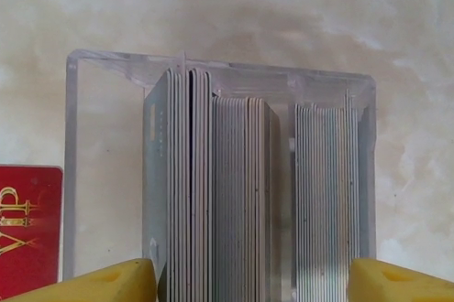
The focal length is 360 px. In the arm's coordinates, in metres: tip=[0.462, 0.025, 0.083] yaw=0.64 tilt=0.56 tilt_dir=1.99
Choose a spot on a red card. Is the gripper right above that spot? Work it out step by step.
Red card: at (8, 204)
Spot straight below the gripper: (252, 275)
Gap right in the picture ≈ -0.094 m
Gap up in the picture ≈ 0.014 m
Picture right, in the arm's axes = (cos(yaw), sin(yaw)) = (cos(0.64), sin(0.64)) = (0.802, 0.597)
Picture up, in the arm's axes = (-sin(yaw), cos(yaw)) = (-0.597, 0.802)
Move = gap right × picture right + gap up × picture up = -0.094 × (0.802, 0.597) + 0.014 × (-0.597, 0.802) = (-0.084, -0.045) m
New position = tip + move = (0.462, 0.025) + (-0.084, -0.045) = (0.378, -0.020) m
Length of the move = √((-0.084)² + (-0.045)²) = 0.095 m
Lined up (within 0.02 m)? 0.095 ≥ 0.02, so no
